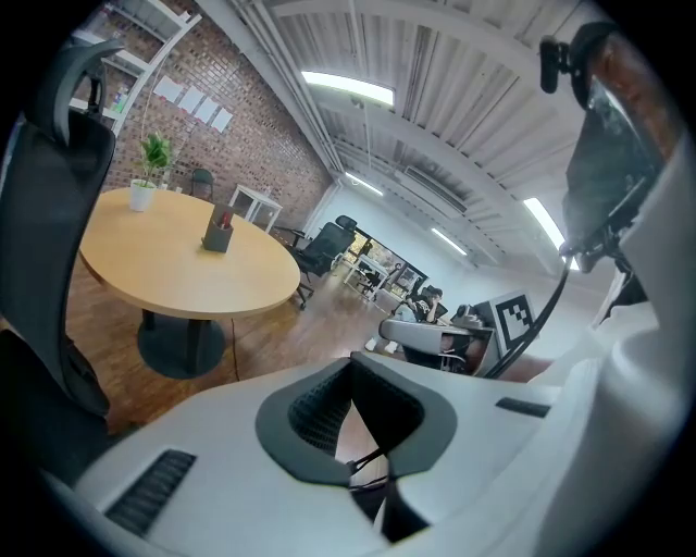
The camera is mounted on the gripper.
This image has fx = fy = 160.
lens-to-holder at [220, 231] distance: 0.5 m
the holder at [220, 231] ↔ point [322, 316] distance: 1.7 m
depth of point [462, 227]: 3.4 m
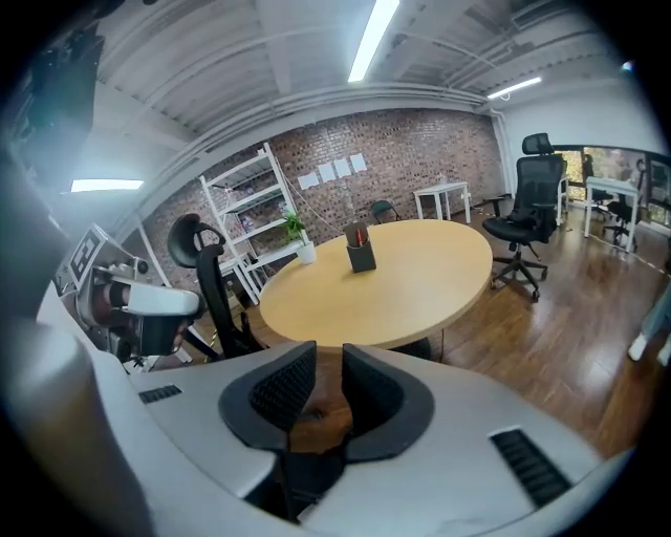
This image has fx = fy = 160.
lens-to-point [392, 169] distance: 2.4 m
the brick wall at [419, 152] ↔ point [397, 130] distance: 0.6 m
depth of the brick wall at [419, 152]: 2.4 m
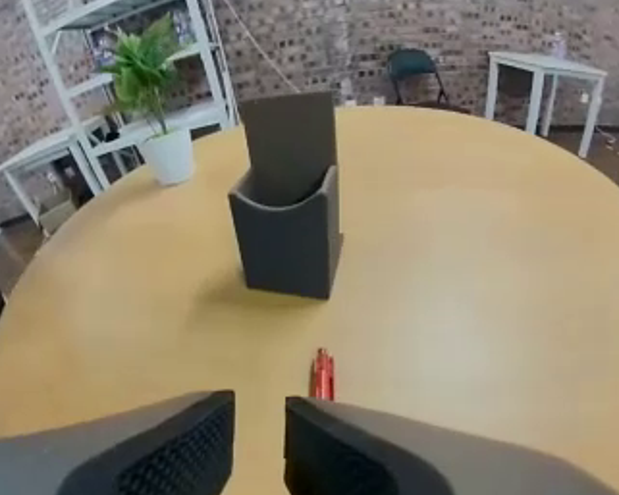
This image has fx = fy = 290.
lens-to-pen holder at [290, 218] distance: 0.2 m
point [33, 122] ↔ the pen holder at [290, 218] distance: 3.0 m
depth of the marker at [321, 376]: 0.2 m
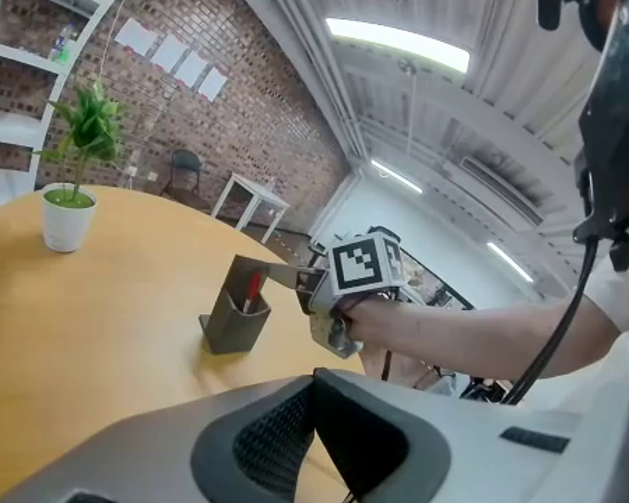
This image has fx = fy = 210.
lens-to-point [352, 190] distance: 5.1 m
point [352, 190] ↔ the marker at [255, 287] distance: 5.1 m
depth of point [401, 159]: 3.9 m
